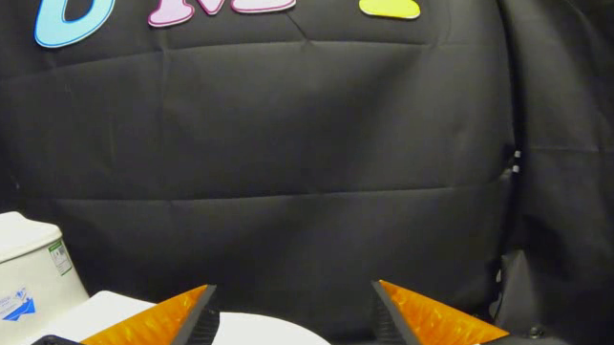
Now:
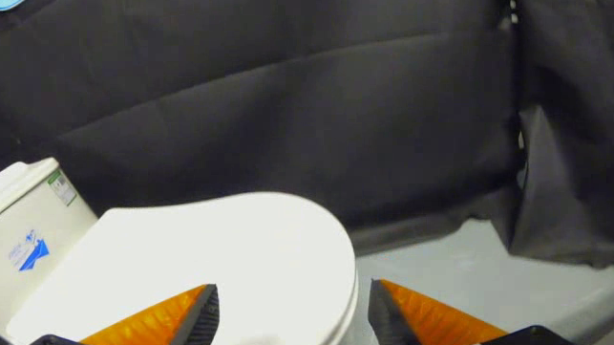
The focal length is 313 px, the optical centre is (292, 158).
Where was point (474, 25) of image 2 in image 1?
[478, 174]
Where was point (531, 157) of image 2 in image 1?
[506, 292]
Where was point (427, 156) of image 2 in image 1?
hidden
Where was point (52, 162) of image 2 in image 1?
[56, 231]
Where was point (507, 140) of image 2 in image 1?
[486, 278]
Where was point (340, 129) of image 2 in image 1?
[336, 262]
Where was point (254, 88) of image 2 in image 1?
[265, 212]
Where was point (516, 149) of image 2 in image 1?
[493, 284]
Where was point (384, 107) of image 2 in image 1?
[381, 247]
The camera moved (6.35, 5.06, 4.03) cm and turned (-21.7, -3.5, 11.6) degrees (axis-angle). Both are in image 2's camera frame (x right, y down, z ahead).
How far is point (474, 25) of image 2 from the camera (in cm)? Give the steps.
Same point in image 1: (478, 174)
Lens distortion: too large to triangulate
Estimated depth ≈ 56.5 cm
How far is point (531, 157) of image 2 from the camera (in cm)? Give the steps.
Same point in image 1: (506, 292)
Lens distortion: too large to triangulate
Estimated depth ≈ 62.0 cm
